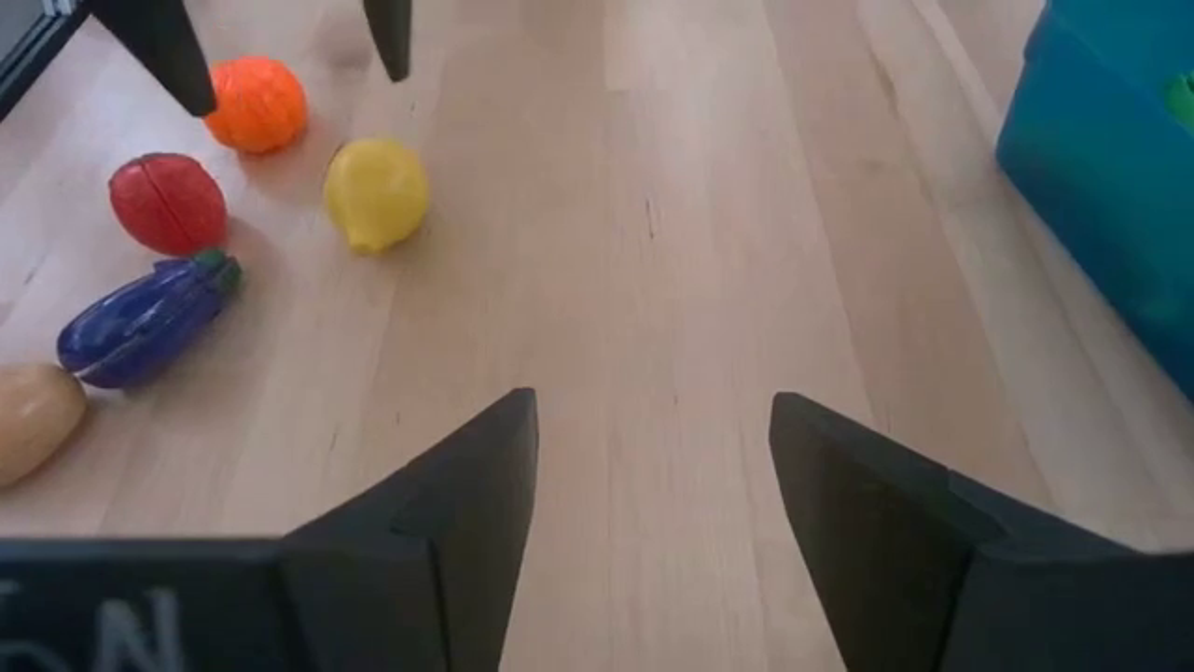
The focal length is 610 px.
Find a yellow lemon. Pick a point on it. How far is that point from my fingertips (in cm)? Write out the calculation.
Where the fingertips would meet: pixel (654, 436), depth ≈ 10.9 cm
Yellow lemon: pixel (375, 183), depth ≈ 25.5 cm
Forward = object depth - fingertip depth = 25.5 - 10.9 = 14.6 cm
Right of the fingertips ≈ -10.3 cm
Down from the fingertips ≈ -8.1 cm
Distance = √(forward² + right² + down²) = √(14.6² + (-10.3)² + (-8.1)²) = 19.6 cm
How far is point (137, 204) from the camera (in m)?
0.27
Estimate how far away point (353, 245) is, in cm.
25.7
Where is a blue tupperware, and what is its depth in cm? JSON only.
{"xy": [1096, 148], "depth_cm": 21.8}
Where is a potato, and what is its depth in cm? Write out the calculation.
Position in the image: (43, 400)
Edge pixels: (43, 364), (43, 460)
Size in pixels = 460 - 364 = 96 px
Real size ≈ 3.6 cm
Distance = focal length · real size / size in pixels = 610 · 3.6 / 96 = 22.9 cm
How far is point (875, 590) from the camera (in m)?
0.08
